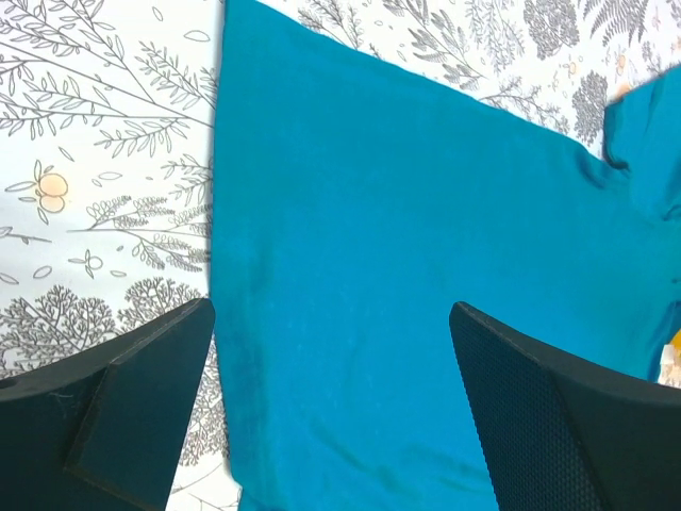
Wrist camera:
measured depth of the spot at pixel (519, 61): 31.0 cm.
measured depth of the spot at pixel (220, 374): 22.7 cm.
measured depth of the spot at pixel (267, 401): 24.2 cm.
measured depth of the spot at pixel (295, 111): 22.2 cm.
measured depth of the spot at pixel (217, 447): 23.5 cm.
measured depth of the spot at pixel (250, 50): 20.3 cm.
